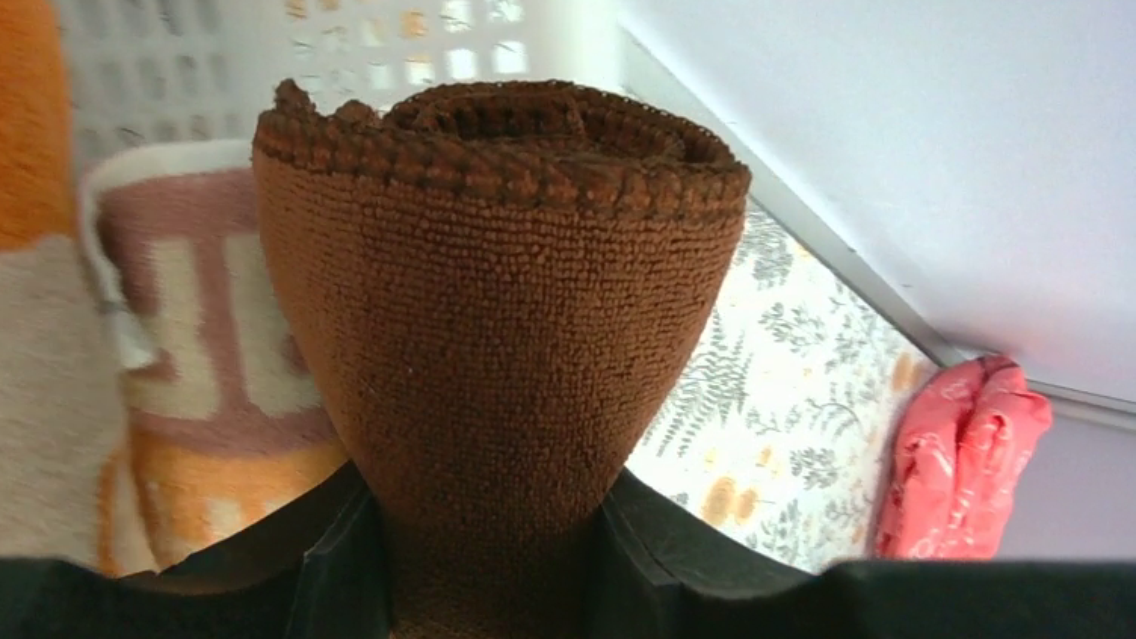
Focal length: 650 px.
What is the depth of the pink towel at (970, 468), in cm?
64.0
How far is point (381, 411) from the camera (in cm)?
8.6
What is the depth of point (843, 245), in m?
0.467
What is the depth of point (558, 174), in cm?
6.7
